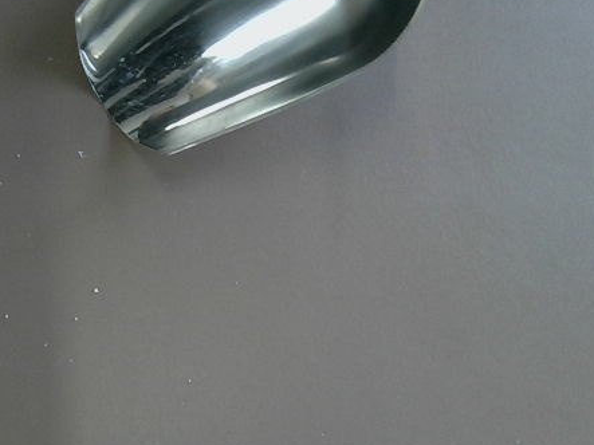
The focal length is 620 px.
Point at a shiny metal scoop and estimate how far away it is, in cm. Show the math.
Location: (246, 23)
Endpoints: (75, 34), (400, 34)
Apparent size = 400 - 75 = 325 px
Actual size ≈ 13.1 cm
Distance from the camera = focal length · actual size / apparent size = 620 · 13.1 / 325 = 25.0 cm
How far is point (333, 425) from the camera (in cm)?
30.0
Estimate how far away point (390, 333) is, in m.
0.29
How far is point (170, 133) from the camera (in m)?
0.27
